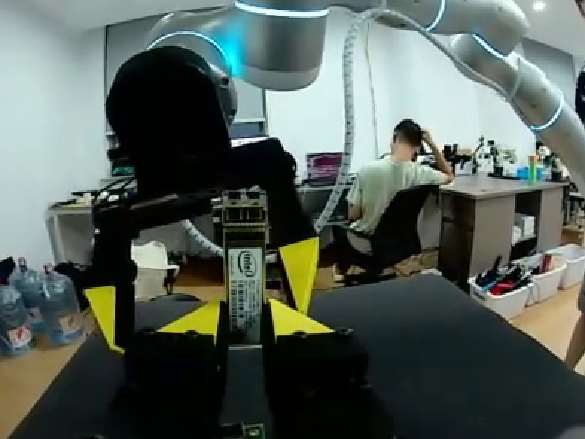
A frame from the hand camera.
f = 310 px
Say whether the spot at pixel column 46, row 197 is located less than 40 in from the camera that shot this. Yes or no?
no
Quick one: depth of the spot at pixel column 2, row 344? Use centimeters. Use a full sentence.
Relative to the camera, the spot at pixel column 2, row 344 sits at a depth of 112.0 cm.
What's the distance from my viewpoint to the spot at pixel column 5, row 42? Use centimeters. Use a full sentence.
The camera is separated from the spot at pixel column 5, row 42 by 130.6 cm.
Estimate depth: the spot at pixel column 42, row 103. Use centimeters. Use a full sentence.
From the viewpoint of this photo, the spot at pixel column 42, row 103 is 192.8 cm away.
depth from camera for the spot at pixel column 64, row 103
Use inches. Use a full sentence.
Along the camera's viewing axis, the spot at pixel column 64, row 103 is 88.8 in out.
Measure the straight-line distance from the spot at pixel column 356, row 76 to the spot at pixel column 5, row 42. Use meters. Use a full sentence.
A straight line from the spot at pixel column 356, row 76 to the spot at pixel column 5, row 42 would be 3.182 m long.
